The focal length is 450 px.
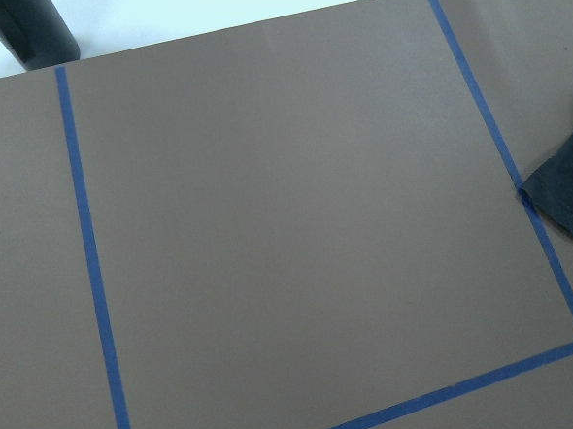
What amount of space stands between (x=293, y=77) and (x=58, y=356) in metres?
0.330

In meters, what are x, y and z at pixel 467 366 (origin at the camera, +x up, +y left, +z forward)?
(-0.126, -0.150, 0.371)

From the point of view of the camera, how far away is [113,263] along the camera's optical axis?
0.381 m

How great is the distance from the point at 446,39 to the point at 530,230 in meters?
0.227

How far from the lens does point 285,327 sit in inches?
14.64

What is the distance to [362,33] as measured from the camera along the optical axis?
1.605ft

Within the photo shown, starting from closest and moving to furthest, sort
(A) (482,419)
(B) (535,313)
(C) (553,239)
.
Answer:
(A) (482,419) < (B) (535,313) < (C) (553,239)

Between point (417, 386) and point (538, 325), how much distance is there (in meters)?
0.123

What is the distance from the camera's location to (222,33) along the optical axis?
477mm

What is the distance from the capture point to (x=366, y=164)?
0.432 metres

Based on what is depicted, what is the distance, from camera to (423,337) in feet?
1.238

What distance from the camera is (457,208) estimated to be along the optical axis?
0.423 meters

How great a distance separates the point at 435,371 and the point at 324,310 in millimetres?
102

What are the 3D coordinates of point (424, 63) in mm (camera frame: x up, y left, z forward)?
(161, -148, 481)

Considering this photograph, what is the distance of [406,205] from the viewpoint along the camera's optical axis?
42.0cm

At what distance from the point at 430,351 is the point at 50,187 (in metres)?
0.357

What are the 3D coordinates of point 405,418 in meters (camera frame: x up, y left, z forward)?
(-0.161, -0.094, 0.353)

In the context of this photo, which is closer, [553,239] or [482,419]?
[482,419]

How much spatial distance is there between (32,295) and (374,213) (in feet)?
0.976

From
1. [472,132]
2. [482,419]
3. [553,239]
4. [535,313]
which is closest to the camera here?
[482,419]

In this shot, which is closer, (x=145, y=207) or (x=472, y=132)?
(x=145, y=207)

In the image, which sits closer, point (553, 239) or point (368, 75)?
point (553, 239)

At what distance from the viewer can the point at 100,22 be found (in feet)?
1.972
